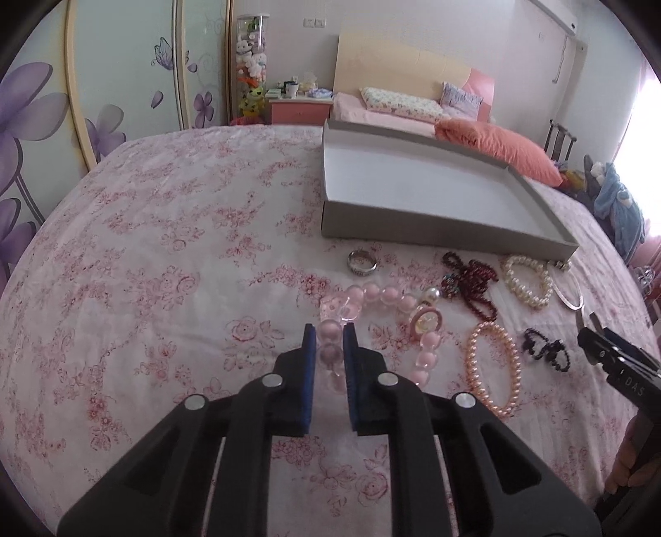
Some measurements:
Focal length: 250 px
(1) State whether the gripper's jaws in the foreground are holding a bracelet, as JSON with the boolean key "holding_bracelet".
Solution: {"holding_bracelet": false}
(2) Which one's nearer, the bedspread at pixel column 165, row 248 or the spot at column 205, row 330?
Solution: The spot at column 205, row 330
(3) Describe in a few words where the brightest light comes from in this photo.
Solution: The window at right
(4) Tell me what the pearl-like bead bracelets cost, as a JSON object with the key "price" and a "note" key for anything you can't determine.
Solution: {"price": null, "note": "The price can't be told from the photo."}
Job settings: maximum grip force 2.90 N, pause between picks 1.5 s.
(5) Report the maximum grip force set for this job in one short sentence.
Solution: The maximum grip force is set to 2.90 N.
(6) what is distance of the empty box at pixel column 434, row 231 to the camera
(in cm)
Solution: 19.2 cm
